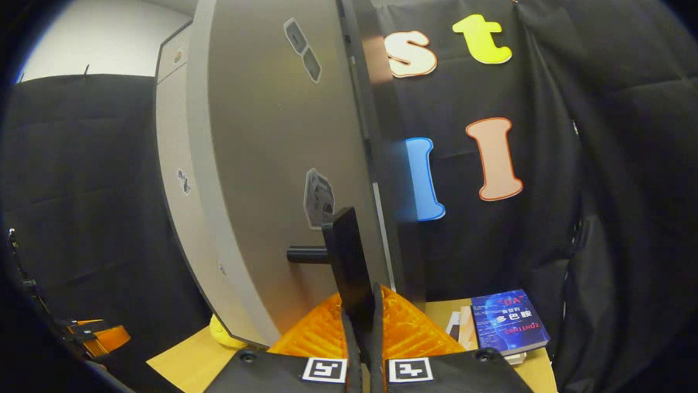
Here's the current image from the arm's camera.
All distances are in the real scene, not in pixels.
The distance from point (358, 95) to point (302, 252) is 0.249 metres.
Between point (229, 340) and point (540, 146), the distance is 1.324 metres.
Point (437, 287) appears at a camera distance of 0.886 metres.
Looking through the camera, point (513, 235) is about 0.777 metres away.
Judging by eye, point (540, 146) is 0.688 metres from the camera.
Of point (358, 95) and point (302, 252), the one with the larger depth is point (358, 95).
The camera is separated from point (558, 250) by 0.663 metres.
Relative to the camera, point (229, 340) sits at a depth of 0.630 metres.
